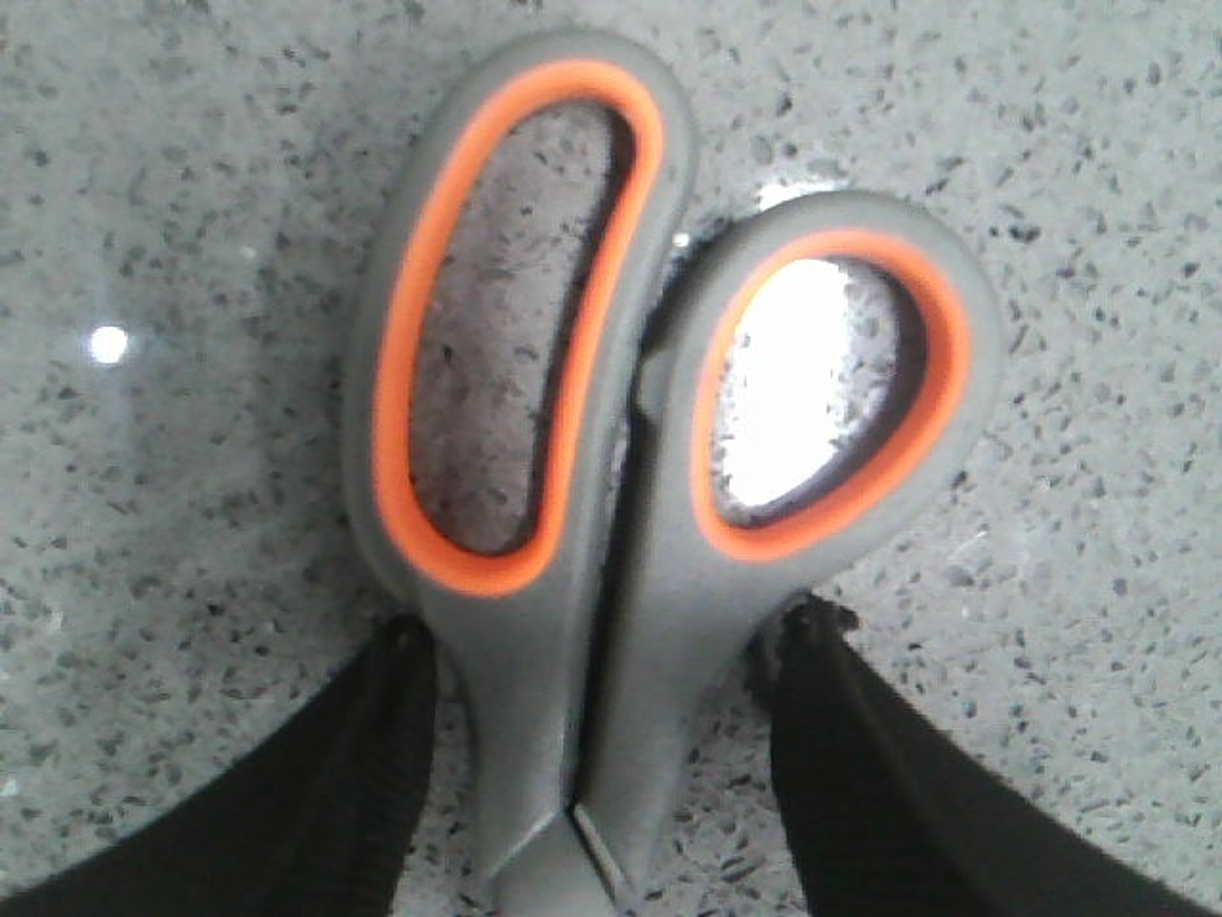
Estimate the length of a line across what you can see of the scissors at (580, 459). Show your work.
Physical size ≈ 6.4 cm
Edge pixels: (363, 294), (776, 609)
Apparent size = √((776 − 363)² + (609 − 294)²) = 519 px
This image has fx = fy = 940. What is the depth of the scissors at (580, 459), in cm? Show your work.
Depth = focal length × physical size / apparent size = 940 × 6.4 / 519 = 11.6 cm
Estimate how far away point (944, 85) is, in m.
0.124
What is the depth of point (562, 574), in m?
0.117
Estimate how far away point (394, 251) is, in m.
0.113
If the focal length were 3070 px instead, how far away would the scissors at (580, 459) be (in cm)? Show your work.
Depth = focal length × physical size / apparent size = 3070 × 6.4 / 519 = 37.9 cm
